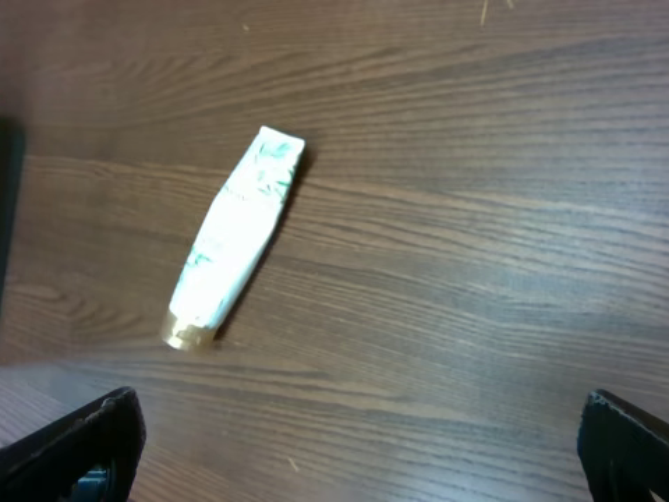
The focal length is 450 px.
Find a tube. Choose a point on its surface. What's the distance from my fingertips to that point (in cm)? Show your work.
Where the fingertips would meet: pixel (357, 415), depth ≈ 9.5 cm
Tube: pixel (248, 201), depth ≈ 39.8 cm
Ahead = object depth - fingertip depth = 39.8 - 9.5 = 30.3 cm
Right of the fingertips ≈ -9.6 cm
Down from the fingertips ≈ -7.6 cm
Straight-line distance = sqrt(ahead^2 + right^2 + down^2) = sqrt(30.3^2 + (-9.6)^2 + (-7.6)^2) = 32.7 cm
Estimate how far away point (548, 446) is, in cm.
30.8
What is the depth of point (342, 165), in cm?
39.7
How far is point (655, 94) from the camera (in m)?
0.303
